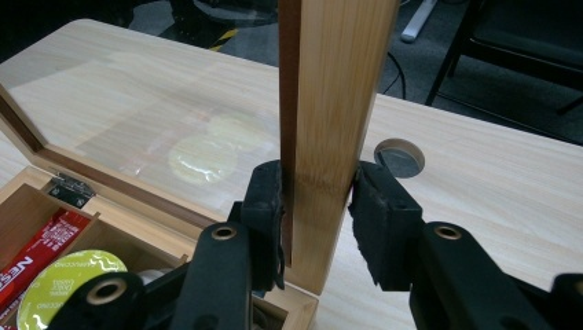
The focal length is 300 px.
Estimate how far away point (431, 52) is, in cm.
141.3
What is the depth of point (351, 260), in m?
0.243
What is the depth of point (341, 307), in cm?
22.2
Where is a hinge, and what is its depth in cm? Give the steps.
Location: (72, 190)
Edges: (66, 201), (76, 180)
Apparent span = √((76 - 66)² + (201 - 180)²) = 23 px
Actual span ≈ 1.6 cm
Distance from the camera = focal length × actual span / apparent span = 300 × 1.6 / 23 = 20.9 cm
